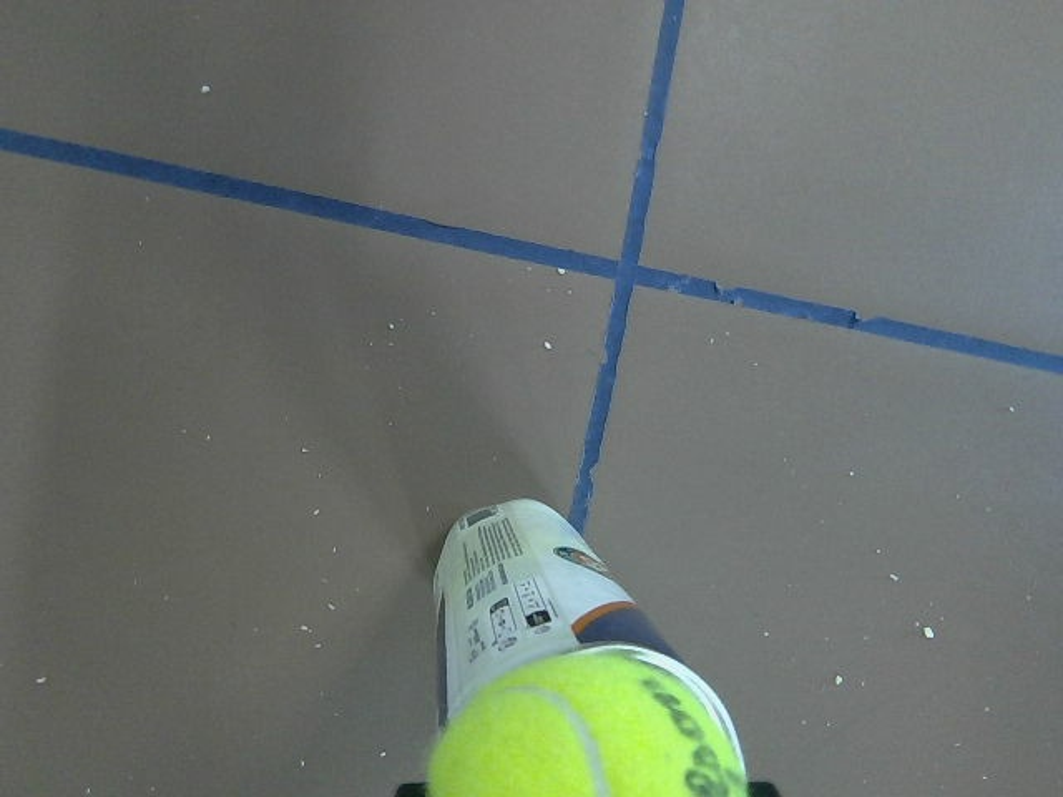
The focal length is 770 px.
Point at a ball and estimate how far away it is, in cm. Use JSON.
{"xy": [585, 723], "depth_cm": 16.6}
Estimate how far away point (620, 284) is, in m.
0.389
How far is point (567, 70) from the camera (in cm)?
37.8
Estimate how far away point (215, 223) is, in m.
0.362
